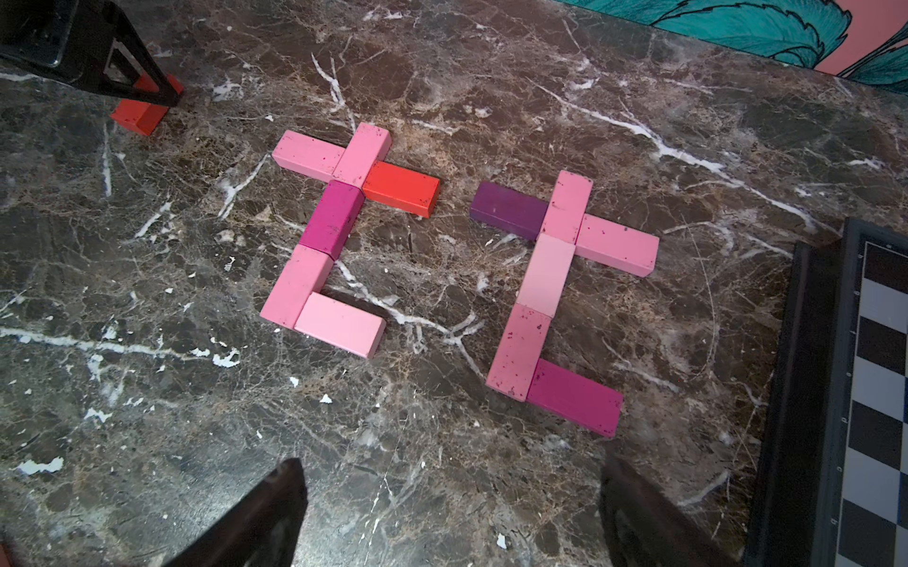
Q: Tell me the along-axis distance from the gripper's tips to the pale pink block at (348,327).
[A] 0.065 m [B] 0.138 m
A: B
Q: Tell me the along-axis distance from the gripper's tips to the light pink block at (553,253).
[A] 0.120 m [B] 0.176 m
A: B
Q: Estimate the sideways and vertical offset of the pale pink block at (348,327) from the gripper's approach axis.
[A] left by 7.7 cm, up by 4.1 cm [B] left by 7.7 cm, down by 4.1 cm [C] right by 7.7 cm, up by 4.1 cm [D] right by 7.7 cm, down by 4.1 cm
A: B
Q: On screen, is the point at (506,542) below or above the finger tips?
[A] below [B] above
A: A
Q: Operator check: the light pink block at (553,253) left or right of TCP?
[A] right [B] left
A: A
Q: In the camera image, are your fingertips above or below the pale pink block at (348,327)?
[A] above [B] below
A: B
